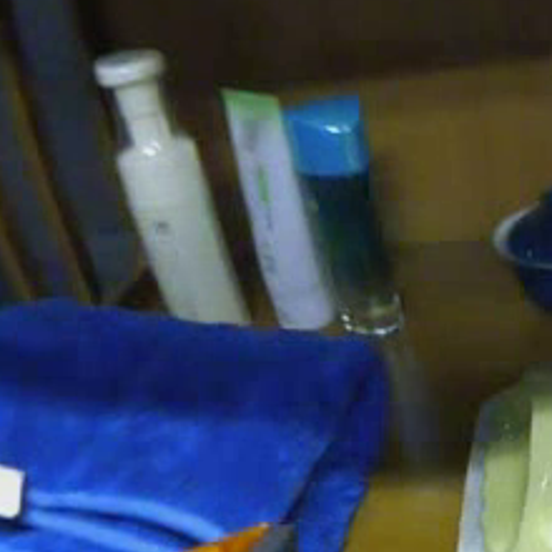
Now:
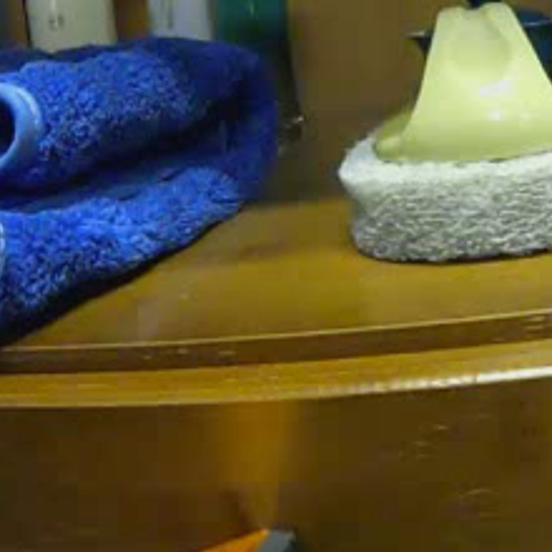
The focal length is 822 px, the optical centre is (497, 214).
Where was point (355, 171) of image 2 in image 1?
out of view
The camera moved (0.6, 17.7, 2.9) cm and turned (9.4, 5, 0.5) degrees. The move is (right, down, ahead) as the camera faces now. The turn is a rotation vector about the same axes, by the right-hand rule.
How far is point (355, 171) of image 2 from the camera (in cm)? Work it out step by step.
Same point in image 1: out of view, so can't triangulate
Depth by eye ≈ 18.8 cm
